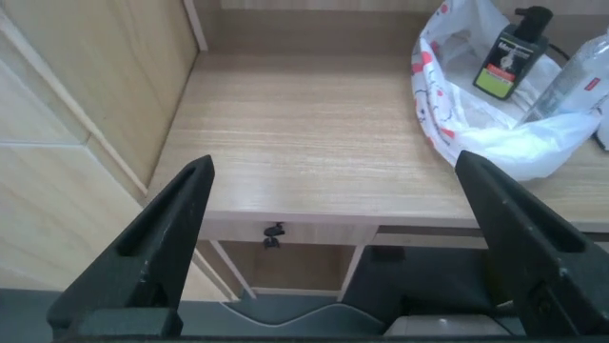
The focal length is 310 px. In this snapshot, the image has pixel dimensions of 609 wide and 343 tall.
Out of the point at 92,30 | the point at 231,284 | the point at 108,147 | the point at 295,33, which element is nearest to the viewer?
the point at 92,30

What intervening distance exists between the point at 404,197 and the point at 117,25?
39.5 centimetres

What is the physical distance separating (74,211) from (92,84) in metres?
0.224

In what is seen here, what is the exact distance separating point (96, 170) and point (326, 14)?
525 millimetres

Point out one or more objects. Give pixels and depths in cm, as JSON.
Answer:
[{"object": "bag", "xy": [477, 133], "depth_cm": 38.0}]

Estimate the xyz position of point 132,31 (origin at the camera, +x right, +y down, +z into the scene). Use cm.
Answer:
(-20.3, -17.7, 37.5)

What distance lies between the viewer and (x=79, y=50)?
11.53 inches

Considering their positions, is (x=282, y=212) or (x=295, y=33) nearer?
(x=282, y=212)

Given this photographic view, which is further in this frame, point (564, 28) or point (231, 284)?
point (231, 284)

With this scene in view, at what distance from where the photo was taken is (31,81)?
256 millimetres

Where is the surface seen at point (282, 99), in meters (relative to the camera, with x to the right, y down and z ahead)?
(-0.033, -0.128, 0.508)

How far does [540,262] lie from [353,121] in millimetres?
416

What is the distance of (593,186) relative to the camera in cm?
42.3

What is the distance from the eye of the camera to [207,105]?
49.9 centimetres

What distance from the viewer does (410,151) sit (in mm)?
451

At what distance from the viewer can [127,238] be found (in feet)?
0.283

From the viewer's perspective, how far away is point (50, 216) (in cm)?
46.3

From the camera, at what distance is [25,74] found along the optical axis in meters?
0.250
